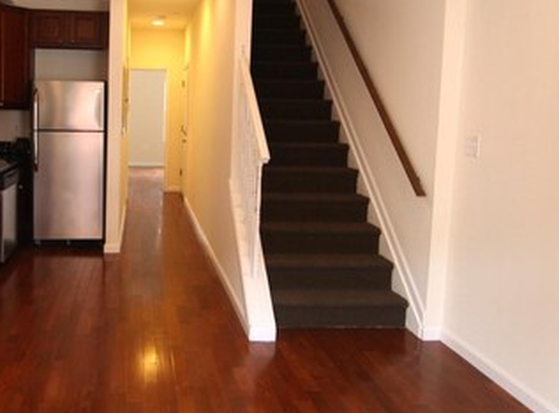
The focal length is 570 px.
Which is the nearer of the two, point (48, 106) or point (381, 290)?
point (381, 290)

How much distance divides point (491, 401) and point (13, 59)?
4.68 m

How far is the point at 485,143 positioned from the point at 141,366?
2.19 meters

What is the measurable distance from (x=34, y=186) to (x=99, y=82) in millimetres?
1179

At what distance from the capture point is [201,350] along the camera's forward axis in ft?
10.8

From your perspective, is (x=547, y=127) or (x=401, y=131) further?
(x=401, y=131)

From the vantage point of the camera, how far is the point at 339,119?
16.4 ft

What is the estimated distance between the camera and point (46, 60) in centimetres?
560

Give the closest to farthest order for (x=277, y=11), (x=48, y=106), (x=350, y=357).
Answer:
(x=350, y=357) → (x=48, y=106) → (x=277, y=11)

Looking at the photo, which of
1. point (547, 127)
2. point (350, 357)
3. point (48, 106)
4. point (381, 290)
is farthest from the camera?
point (48, 106)

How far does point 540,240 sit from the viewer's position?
9.60 ft

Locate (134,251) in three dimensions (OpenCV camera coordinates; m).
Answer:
(-1.41, 0.43, 5.37)

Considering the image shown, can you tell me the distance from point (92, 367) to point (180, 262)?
221cm

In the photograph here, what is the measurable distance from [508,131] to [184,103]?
6235 millimetres

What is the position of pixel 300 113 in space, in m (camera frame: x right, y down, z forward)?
(0.16, -0.83, 5.12)

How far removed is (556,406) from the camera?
113 inches

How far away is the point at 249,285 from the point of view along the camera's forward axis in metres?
3.63

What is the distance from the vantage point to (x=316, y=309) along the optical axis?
3.79m

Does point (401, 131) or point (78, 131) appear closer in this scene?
point (401, 131)

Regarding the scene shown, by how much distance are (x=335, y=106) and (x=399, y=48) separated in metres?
1.24

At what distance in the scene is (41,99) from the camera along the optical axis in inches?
195

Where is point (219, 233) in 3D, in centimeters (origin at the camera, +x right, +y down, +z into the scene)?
(-52, 22, 472)

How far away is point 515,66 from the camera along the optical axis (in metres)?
3.04
